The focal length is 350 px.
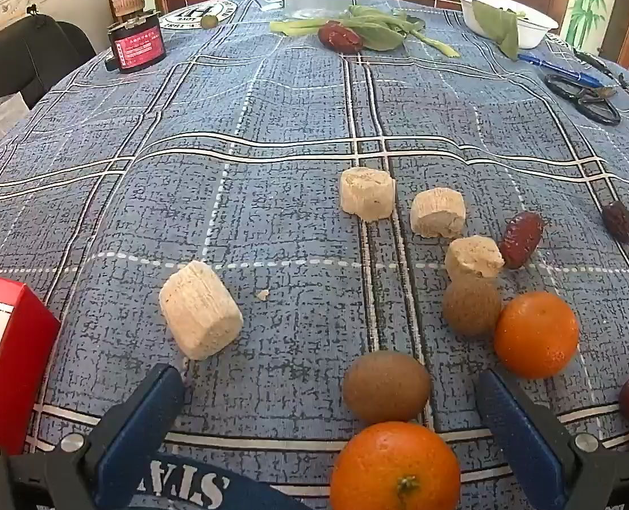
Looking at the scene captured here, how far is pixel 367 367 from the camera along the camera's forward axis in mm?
96

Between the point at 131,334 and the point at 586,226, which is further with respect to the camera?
the point at 586,226

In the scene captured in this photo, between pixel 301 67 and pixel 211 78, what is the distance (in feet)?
0.25

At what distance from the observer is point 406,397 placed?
3.59 inches

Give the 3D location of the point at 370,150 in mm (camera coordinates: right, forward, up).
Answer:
(30, 184, 57)

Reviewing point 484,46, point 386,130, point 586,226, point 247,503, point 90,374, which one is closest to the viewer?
point 247,503

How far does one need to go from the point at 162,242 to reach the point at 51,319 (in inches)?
2.45

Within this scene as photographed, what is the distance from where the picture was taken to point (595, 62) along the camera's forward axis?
35.3 cm

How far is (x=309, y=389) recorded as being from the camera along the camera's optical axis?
108 mm

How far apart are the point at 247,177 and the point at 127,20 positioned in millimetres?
270

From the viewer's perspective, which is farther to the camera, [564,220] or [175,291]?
[564,220]

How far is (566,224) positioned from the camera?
0.485 ft

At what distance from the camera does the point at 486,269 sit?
0.401 ft

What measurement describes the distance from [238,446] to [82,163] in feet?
0.68

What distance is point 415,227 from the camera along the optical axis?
0.14 m

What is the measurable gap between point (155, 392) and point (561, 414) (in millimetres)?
136

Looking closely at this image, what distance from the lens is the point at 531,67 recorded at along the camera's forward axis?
29.7cm

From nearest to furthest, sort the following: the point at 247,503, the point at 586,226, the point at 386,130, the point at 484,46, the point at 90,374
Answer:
the point at 247,503 → the point at 90,374 → the point at 586,226 → the point at 386,130 → the point at 484,46

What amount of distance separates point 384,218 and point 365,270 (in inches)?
1.19

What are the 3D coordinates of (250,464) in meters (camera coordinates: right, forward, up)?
(-0.020, 0.093, -0.064)

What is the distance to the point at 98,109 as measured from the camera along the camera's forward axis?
0.803 ft

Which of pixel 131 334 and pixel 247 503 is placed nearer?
pixel 247 503

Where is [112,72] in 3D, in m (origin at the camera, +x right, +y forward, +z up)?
(-0.221, 0.298, 0.199)
